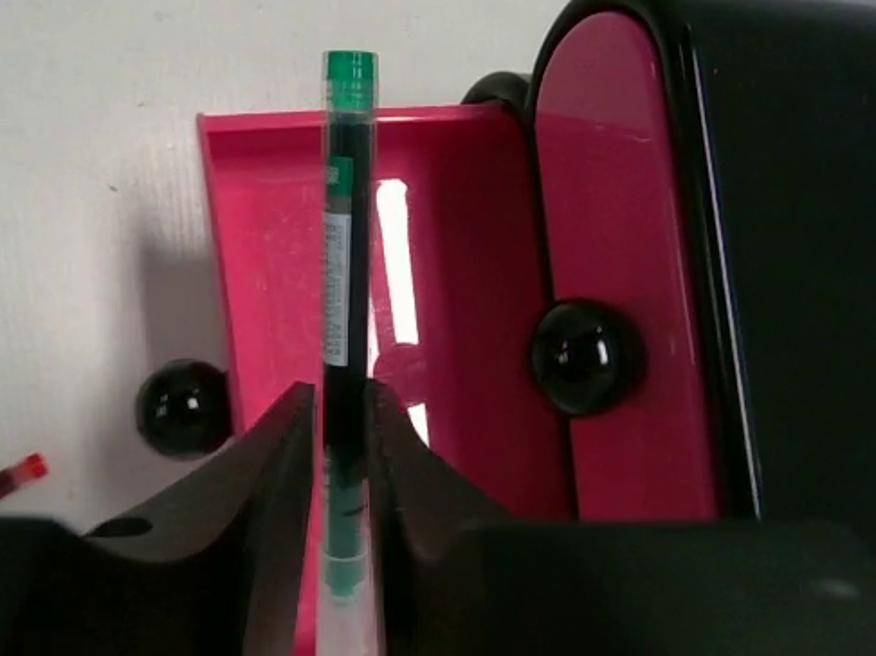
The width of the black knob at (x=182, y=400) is 3 centimetres.
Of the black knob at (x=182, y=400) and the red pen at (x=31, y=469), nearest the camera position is the black knob.
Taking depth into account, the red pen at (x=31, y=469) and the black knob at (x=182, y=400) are 10 centimetres apart.
